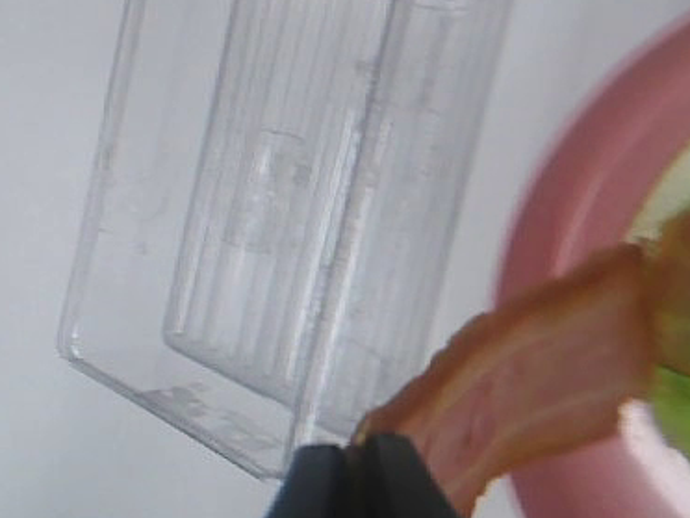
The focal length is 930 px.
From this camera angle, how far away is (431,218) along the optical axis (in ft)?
1.087

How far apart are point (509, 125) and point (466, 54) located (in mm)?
31

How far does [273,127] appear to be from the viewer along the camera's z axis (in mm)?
377

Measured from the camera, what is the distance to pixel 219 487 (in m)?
0.388

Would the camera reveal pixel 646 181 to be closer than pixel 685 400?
No

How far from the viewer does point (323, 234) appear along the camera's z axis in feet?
1.182

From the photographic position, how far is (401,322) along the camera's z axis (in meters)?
0.336

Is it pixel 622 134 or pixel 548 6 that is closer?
pixel 622 134

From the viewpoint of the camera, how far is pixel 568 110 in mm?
304

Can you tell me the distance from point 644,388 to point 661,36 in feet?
0.316

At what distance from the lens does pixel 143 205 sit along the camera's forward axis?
399 mm

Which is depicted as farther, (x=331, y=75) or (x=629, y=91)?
(x=331, y=75)

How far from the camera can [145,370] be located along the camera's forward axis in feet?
1.267

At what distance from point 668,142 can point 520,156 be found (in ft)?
0.182

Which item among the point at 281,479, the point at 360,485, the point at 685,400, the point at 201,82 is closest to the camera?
the point at 360,485

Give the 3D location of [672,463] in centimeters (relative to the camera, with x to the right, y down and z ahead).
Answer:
(9.5, 5.9, 27.0)

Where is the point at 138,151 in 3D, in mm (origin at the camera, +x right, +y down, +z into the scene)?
(-87, -45, 389)

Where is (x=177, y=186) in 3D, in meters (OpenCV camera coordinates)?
(-0.074, -0.032, 0.408)

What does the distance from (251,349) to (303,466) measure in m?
0.273

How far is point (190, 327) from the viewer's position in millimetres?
400

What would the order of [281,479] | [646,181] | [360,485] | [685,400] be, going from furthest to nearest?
1. [281,479]
2. [646,181]
3. [685,400]
4. [360,485]

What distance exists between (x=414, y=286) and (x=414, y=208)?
2.8 centimetres

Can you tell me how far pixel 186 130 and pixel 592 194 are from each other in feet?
0.637
